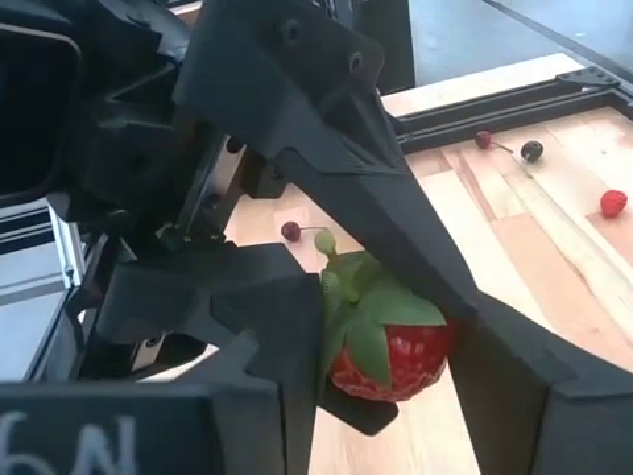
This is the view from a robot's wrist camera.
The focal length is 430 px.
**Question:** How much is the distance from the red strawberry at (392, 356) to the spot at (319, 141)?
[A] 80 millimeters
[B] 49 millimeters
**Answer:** B

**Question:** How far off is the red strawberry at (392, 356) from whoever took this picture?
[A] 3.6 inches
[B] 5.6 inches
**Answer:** A

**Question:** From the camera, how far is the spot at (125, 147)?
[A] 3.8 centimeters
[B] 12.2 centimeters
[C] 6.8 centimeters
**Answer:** B

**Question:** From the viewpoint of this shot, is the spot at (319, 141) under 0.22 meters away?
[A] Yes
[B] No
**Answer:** A

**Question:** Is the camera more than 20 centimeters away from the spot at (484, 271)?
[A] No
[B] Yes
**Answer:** B

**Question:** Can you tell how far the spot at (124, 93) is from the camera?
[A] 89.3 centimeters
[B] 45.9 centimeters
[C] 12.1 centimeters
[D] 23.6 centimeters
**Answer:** C

